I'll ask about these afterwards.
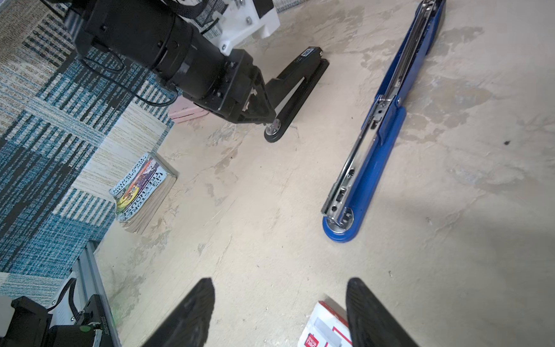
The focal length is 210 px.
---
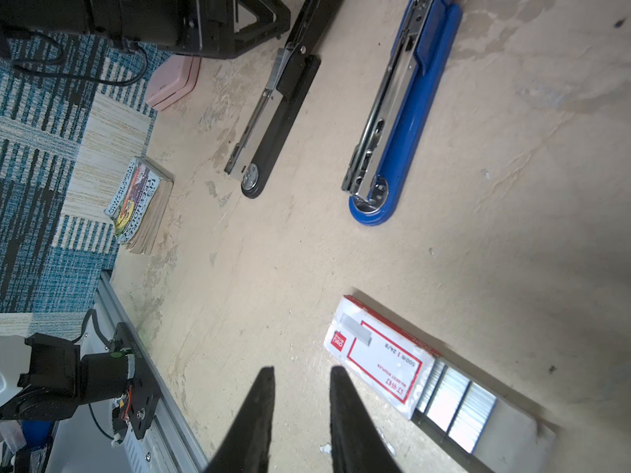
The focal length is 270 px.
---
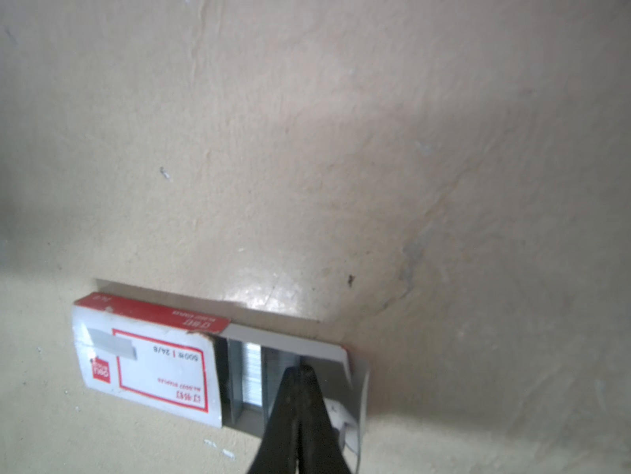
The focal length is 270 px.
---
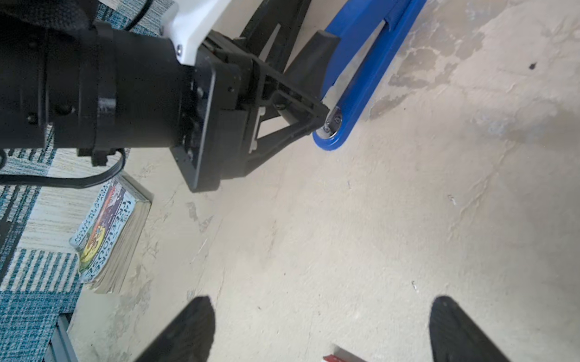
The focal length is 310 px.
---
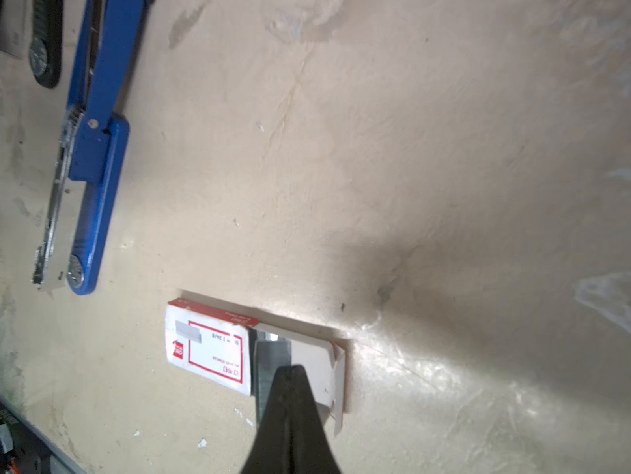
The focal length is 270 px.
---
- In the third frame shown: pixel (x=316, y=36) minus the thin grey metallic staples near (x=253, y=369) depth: -2.6 cm
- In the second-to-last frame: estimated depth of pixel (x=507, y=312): 15.3 cm
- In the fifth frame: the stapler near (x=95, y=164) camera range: 17.9 cm
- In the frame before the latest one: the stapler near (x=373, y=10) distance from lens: 20.7 cm
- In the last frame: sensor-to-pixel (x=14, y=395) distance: 31.5 cm
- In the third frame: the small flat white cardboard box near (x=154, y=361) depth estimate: 10.2 cm
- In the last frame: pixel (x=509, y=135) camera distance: 10.6 cm
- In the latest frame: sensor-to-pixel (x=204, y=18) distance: 15.0 cm
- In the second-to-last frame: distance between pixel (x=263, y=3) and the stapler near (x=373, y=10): 15.7 cm
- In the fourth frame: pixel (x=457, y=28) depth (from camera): 19.7 cm
